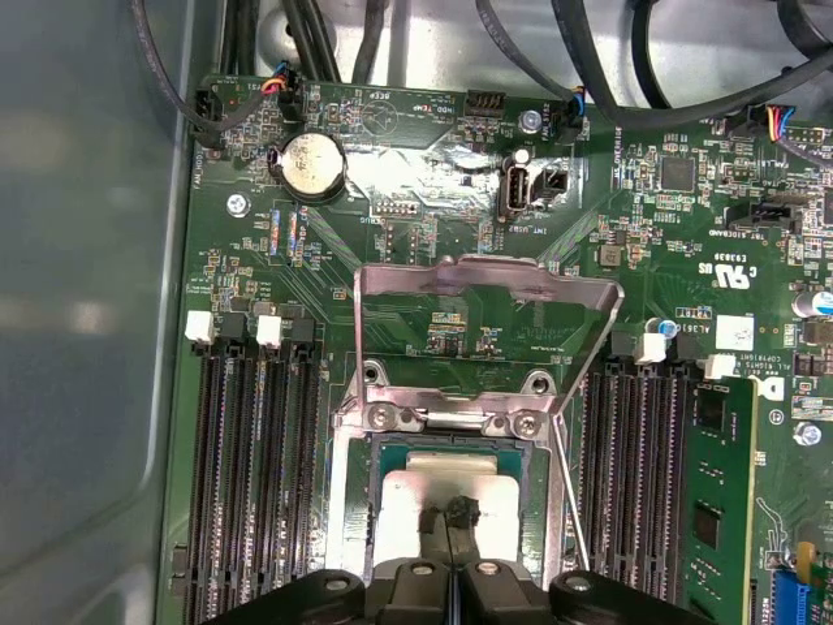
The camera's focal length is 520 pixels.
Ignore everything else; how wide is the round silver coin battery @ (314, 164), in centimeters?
2.3 centimeters
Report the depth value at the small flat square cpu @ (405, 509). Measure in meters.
0.160 meters
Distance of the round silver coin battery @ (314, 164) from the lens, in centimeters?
16.5 centimeters
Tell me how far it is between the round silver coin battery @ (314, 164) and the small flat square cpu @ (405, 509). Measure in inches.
4.4 inches
